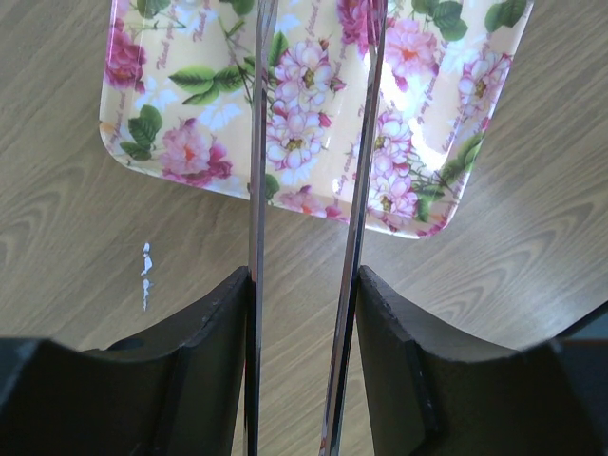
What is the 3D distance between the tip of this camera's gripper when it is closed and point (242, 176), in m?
0.101

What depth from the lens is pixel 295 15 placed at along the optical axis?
205 millimetres

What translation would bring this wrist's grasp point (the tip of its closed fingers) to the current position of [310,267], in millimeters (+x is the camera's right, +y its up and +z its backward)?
(4, -7, -100)

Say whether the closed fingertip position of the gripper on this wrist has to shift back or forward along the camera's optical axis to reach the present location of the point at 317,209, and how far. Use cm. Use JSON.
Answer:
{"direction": "forward", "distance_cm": 7.6}

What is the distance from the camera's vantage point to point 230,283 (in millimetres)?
123

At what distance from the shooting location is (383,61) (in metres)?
0.213

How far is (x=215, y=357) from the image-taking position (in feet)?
0.292

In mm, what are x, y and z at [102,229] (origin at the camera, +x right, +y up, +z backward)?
(-131, 1, -236)

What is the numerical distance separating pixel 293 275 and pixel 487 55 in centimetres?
17.9

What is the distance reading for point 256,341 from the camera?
0.446 feet

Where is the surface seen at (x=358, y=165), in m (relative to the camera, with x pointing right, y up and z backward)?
(0.032, 0.041, -0.234)

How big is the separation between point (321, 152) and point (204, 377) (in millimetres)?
170

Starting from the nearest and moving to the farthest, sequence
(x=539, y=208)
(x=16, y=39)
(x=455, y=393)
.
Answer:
(x=455, y=393)
(x=16, y=39)
(x=539, y=208)

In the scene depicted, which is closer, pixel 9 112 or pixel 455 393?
pixel 455 393

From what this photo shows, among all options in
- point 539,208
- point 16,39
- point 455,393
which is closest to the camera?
point 455,393

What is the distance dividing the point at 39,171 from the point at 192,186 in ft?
0.305

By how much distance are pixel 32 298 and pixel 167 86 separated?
16.9cm

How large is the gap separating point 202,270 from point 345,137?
0.414 ft

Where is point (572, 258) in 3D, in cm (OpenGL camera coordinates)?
(18.6, -2.0, -25.8)

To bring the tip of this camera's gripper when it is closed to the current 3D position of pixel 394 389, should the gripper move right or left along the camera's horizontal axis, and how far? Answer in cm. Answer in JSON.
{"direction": "right", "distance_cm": 2.1}

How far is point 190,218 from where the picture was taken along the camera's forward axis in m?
0.237

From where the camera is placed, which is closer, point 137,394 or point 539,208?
point 137,394

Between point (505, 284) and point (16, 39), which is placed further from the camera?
point (505, 284)

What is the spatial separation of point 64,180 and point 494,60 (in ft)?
0.877

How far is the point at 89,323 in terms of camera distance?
253mm

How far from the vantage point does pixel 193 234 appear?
240mm

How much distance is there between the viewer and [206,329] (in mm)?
86
